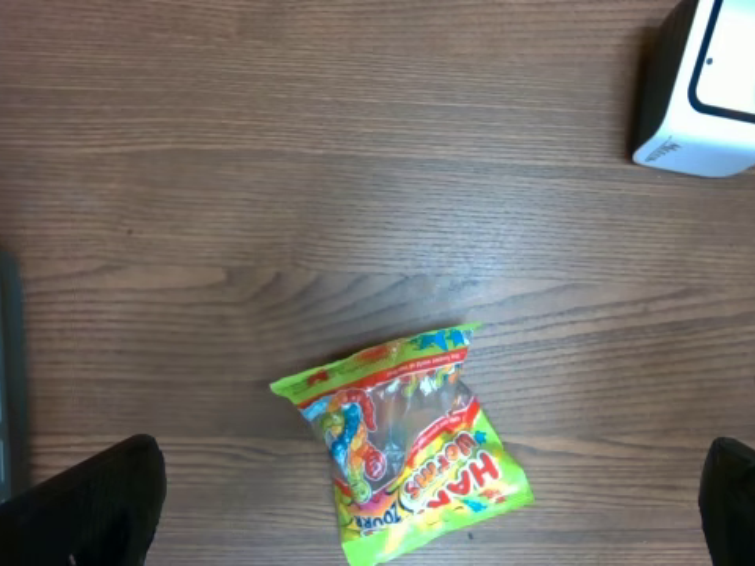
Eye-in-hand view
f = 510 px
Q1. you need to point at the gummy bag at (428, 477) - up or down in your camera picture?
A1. Down

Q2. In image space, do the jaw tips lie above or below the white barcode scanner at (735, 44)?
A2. Below

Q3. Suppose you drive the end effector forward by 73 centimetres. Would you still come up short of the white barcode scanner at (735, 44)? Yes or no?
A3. No

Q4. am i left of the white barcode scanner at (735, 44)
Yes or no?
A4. Yes

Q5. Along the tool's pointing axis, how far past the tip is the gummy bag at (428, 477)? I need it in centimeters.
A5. 18.5 centimetres

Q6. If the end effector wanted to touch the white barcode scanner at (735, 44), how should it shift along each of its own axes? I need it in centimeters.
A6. Right 20.7 centimetres / up 6.8 centimetres / forward 30.5 centimetres

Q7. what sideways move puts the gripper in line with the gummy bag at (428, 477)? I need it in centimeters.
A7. Right 0.2 centimetres

